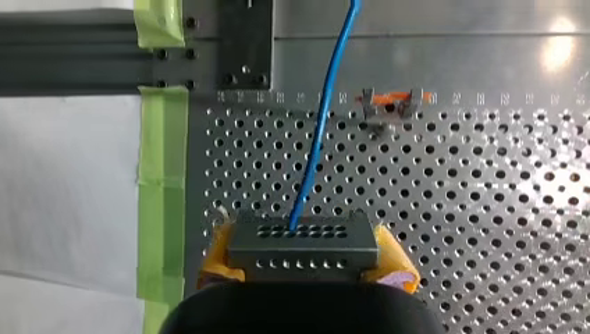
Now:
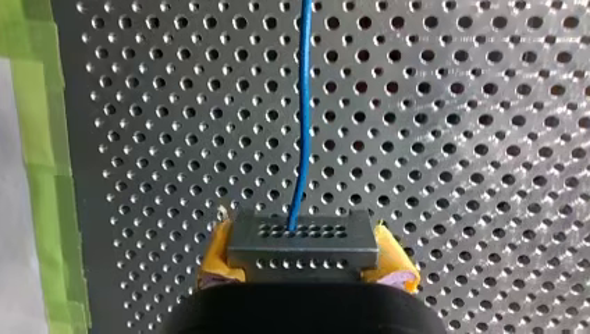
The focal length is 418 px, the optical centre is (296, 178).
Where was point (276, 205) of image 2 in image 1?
out of view
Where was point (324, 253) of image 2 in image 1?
moved
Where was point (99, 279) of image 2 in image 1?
out of view
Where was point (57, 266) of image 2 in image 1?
out of view
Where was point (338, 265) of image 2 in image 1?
moved
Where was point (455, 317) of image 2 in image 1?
out of view
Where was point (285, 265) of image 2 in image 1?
moved
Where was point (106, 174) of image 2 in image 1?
out of view
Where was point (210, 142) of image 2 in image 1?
out of view
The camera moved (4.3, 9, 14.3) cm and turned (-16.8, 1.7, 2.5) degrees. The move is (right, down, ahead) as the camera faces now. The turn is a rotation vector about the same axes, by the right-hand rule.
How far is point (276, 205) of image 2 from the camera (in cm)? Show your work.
In image 1: out of view, so can't triangulate
Estimated depth ≈ 31.3 cm
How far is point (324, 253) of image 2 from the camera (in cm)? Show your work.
In image 1: it moved, so can't triangulate
Estimated depth ≈ 11.1 cm
